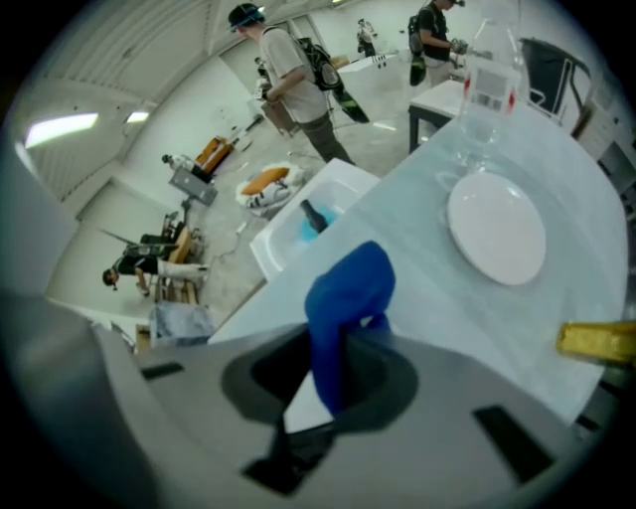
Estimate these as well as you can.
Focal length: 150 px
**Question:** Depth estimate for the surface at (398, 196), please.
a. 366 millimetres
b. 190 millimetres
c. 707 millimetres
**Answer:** b

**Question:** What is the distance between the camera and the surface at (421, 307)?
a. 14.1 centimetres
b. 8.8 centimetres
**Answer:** a

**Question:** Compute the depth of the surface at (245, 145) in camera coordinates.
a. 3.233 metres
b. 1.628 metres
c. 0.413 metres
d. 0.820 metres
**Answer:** a

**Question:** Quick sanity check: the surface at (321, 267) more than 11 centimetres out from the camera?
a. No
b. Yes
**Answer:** b

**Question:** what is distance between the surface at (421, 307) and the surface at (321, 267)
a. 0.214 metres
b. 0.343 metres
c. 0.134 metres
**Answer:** c

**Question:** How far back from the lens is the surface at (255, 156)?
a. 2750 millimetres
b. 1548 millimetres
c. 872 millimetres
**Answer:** a

